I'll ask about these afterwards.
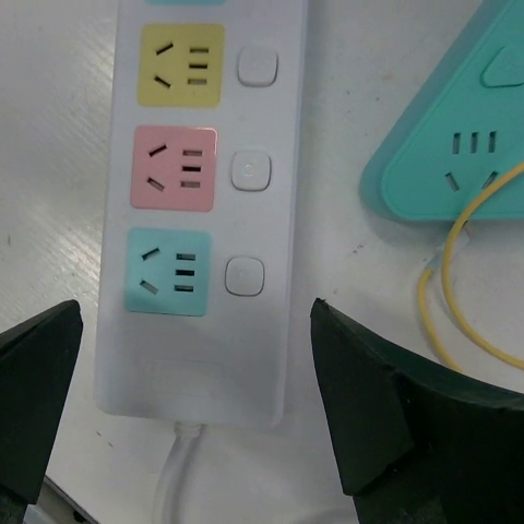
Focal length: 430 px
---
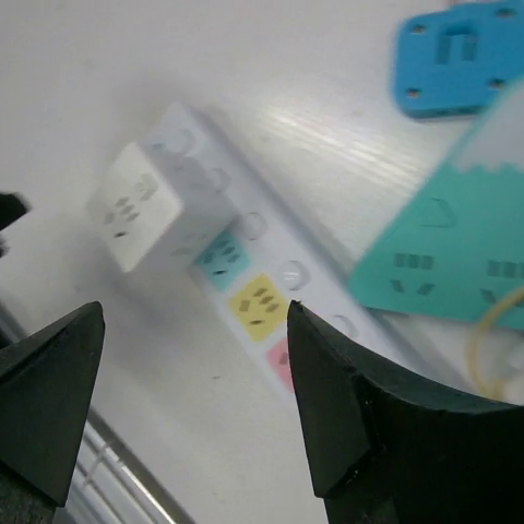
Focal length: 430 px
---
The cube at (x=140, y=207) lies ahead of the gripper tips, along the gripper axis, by 102mm.
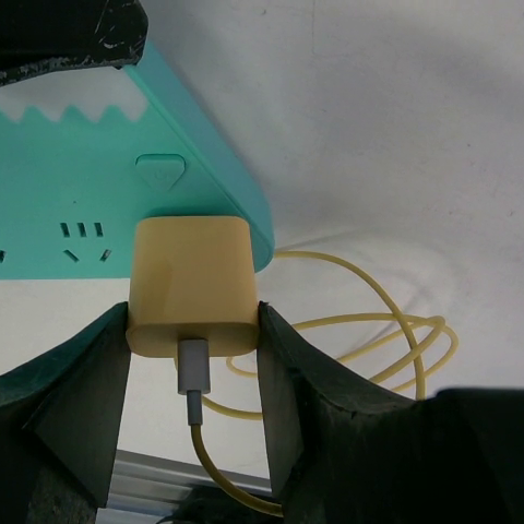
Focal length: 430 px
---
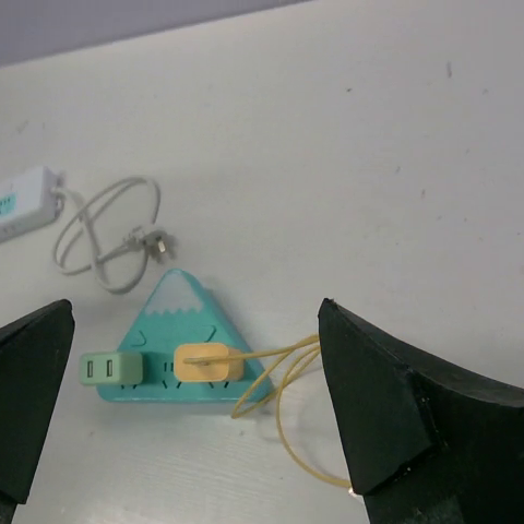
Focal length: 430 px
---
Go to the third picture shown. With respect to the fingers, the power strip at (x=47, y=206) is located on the left.
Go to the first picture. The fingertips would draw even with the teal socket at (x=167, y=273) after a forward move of 24mm.
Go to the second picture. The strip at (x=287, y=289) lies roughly 126mm from the fingertips.
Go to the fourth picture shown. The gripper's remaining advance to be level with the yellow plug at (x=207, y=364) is 59mm.
